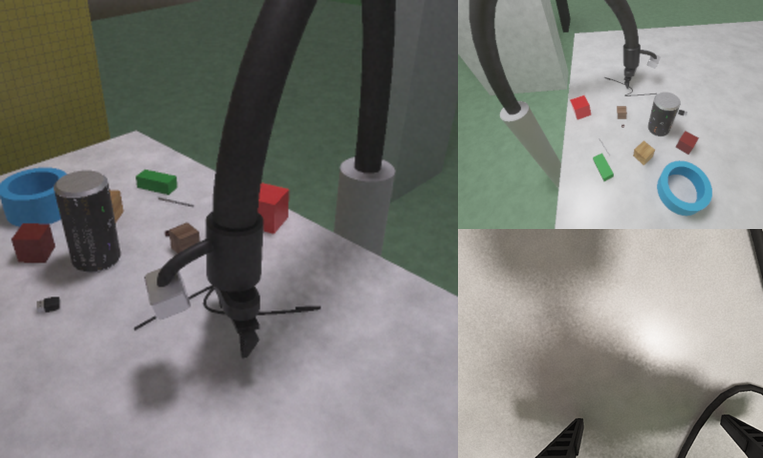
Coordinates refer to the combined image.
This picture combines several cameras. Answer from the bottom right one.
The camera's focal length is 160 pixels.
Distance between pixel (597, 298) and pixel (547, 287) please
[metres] Approximately 0.024 m.
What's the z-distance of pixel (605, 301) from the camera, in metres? Approximately 0.079 m.
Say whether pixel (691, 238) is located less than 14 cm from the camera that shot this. Yep.
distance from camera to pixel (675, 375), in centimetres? Approximately 8.8 cm.
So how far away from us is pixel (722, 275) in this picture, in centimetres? Approximately 7.6 cm.
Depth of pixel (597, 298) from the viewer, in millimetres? Approximately 79 mm.
